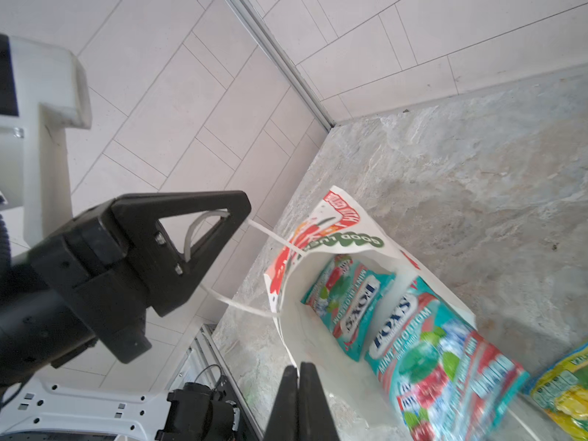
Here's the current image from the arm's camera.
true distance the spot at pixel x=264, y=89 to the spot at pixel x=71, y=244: 0.740m
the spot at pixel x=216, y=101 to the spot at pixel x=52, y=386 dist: 0.631m
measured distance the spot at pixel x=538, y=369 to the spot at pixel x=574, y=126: 0.311m
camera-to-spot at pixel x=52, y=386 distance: 0.317m
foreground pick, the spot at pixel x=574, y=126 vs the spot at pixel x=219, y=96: the spot at pixel x=574, y=126
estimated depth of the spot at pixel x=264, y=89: 0.749m
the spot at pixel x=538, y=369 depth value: 0.241m
